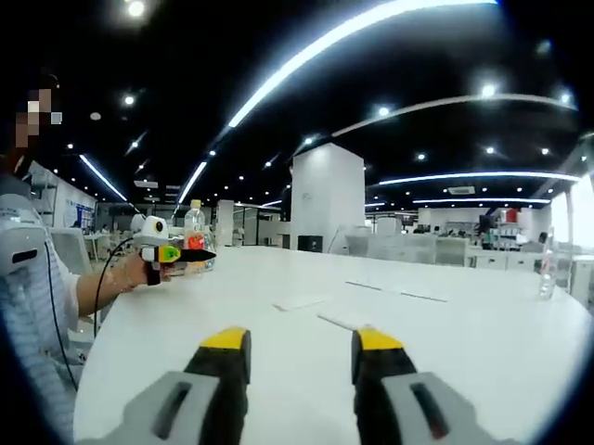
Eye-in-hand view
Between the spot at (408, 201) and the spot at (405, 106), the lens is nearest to the spot at (405, 106).
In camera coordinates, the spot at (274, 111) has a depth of 8 ft.
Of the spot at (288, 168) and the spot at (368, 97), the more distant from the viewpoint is the spot at (288, 168).
